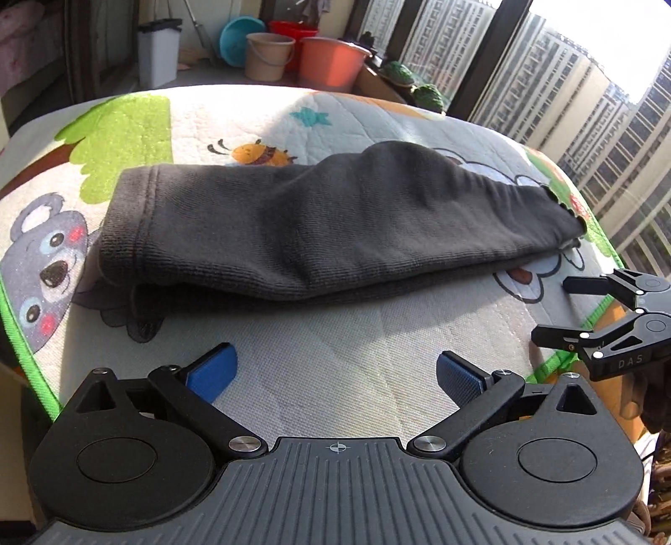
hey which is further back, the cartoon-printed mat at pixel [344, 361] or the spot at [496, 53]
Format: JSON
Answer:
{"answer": "spot at [496, 53]"}
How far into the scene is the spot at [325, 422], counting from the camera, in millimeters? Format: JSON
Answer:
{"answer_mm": 139}
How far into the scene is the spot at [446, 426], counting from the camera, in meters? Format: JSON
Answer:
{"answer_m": 0.068}
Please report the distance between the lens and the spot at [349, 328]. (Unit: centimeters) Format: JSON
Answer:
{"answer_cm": 17.1}
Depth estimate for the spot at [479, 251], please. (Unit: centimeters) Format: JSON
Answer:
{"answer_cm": 21.3}
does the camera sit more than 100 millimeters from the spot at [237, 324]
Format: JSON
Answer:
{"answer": true}
